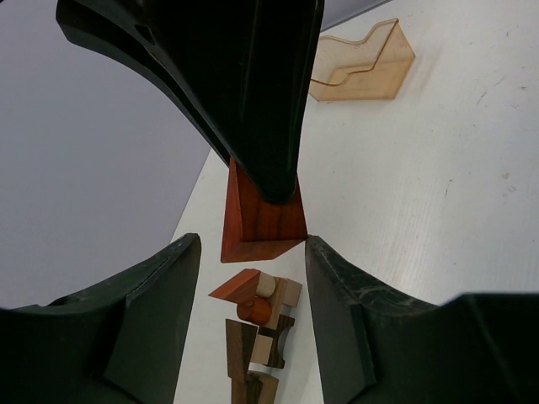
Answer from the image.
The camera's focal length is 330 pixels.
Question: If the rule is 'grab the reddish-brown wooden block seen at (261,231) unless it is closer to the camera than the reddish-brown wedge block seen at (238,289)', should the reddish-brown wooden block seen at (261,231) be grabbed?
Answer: no

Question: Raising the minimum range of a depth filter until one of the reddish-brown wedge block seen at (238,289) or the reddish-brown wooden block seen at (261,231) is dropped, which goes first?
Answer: the reddish-brown wooden block

